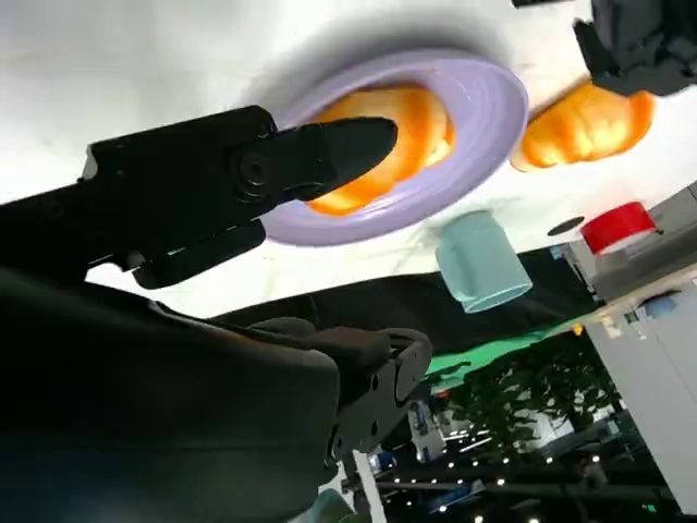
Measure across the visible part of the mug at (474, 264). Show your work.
Physical size ≈ 8.3 cm
Endpoints: (445, 280), (510, 245)
Size in the image = sqrt((510 - 445)^2 + (280 - 245)^2) = 74 px
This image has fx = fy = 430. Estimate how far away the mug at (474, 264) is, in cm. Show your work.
Distance from the camera = focal length * physical size / size in the image = 430 * 8.3 / 74 = 48.2 cm
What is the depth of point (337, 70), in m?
0.22
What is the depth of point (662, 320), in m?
1.95
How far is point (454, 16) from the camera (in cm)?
21.5
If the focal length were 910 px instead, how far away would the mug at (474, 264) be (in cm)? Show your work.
Distance from the camera = focal length * physical size / size in the image = 910 * 8.3 / 74 = 102.1 cm
